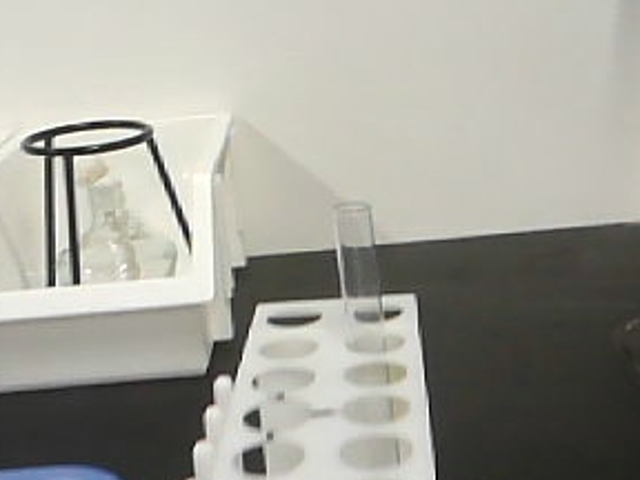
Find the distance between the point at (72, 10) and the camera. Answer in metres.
Its depth is about 0.791 metres.
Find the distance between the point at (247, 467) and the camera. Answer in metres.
Its depth is about 0.356 metres.
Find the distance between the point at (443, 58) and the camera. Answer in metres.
Its depth is about 0.806 metres.
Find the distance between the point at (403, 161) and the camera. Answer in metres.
Its depth is about 0.829 metres.
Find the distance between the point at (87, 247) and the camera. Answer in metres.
Its depth is about 0.673 metres.
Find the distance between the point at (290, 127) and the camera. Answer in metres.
Its depth is about 0.820 metres.
